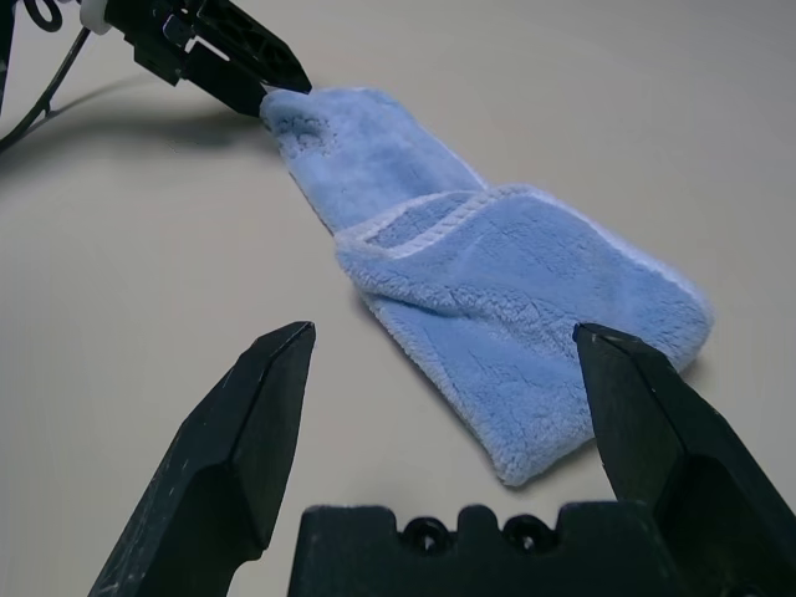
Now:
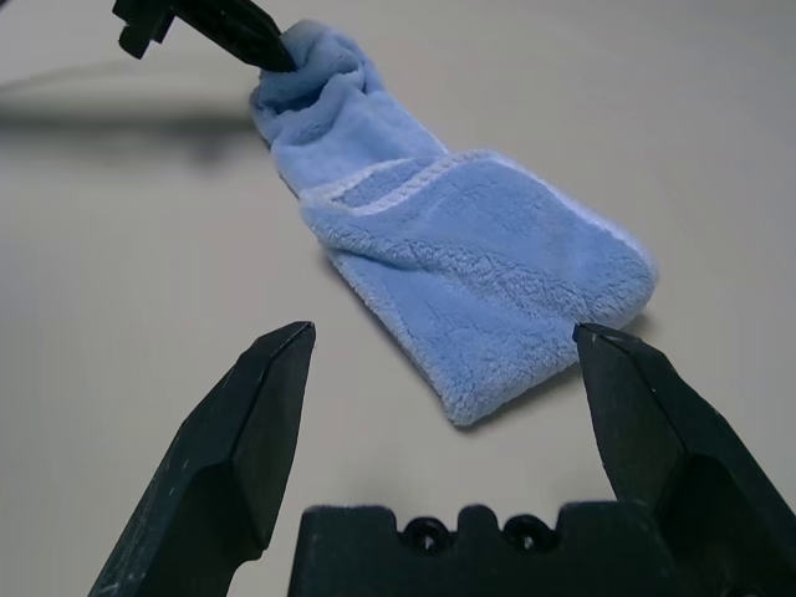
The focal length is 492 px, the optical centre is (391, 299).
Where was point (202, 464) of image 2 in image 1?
on the gripper
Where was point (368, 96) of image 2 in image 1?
[398, 124]
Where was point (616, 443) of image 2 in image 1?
on the gripper
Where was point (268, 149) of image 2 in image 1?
[295, 183]
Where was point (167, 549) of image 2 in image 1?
on the gripper
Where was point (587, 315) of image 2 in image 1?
hidden
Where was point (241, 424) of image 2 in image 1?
on the gripper
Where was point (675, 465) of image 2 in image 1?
on the gripper
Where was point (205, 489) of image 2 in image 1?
on the gripper
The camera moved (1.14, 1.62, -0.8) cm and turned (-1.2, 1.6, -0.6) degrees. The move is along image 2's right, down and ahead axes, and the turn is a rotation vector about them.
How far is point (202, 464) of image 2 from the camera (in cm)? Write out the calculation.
Same point in image 1: it moves with the camera, so can't triangulate
Depth ~ 7.4 cm
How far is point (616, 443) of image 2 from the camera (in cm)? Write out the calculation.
Same point in image 1: it moves with the camera, so can't triangulate
Depth ~ 9.7 cm
